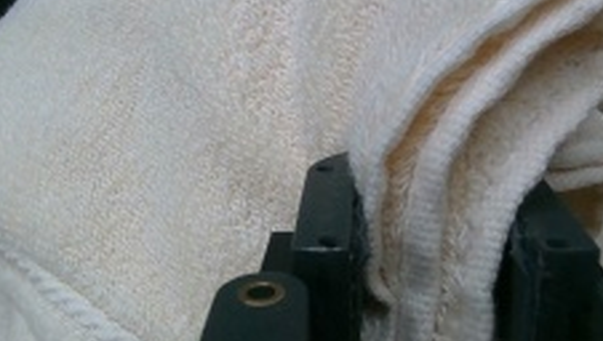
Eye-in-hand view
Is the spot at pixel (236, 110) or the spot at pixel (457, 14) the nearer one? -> spot at pixel (457, 14)
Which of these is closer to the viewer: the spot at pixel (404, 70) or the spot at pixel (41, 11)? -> spot at pixel (404, 70)
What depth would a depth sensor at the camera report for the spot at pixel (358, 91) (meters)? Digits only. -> 0.087
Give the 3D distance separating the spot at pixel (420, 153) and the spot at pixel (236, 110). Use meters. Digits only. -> 0.036
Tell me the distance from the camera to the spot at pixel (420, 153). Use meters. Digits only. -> 0.077
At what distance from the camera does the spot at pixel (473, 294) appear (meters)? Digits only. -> 0.077
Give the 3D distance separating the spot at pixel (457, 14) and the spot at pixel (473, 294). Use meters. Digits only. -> 0.039
